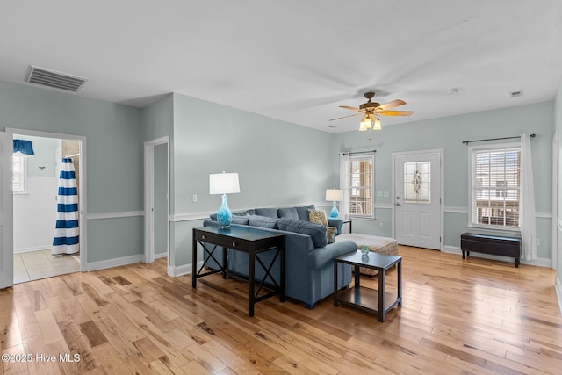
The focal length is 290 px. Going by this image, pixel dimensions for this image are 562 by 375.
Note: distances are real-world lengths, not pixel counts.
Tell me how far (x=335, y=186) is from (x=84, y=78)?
5.71 metres

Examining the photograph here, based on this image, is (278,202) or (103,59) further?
(278,202)

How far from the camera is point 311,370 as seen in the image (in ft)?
6.81

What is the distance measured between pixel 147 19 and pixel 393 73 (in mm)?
2770

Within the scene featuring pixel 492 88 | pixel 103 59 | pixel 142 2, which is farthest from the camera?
pixel 492 88

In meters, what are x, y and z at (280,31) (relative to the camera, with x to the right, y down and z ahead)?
(0.00, -1.42, 2.61)

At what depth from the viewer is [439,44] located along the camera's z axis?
285 centimetres

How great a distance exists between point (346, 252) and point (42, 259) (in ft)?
17.3

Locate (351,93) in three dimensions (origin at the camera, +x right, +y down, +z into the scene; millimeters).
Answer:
(1068, -1420, 4340)

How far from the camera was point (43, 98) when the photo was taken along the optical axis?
4.07 meters

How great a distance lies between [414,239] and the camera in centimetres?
623

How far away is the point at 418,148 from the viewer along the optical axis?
20.3ft

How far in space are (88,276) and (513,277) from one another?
625 centimetres

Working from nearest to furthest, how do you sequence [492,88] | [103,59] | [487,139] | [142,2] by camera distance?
[142,2] < [103,59] < [492,88] < [487,139]

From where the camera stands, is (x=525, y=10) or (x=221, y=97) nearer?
(x=525, y=10)

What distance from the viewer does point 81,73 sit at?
3525mm

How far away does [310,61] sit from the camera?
3.25 metres

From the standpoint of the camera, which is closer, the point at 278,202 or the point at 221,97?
the point at 221,97

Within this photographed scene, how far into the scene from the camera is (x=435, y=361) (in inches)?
85.6

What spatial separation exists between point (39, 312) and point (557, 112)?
697 centimetres

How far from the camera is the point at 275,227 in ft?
11.7

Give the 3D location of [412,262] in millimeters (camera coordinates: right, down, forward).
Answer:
(2303, 1310, 5039)

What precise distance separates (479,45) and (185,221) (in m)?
4.24
